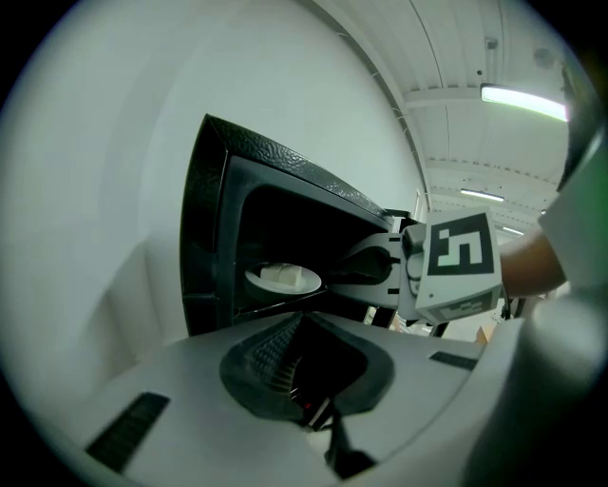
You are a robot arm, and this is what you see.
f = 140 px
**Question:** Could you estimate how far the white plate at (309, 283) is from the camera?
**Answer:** approximately 266 mm

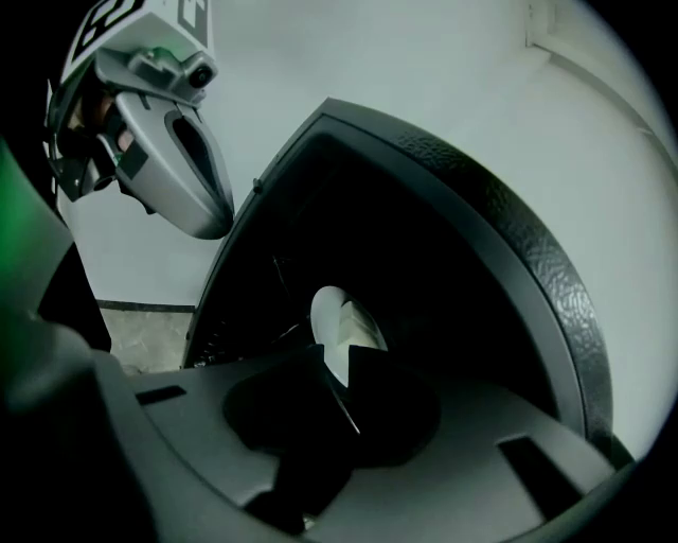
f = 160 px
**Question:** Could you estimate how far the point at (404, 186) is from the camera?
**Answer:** approximately 70 mm

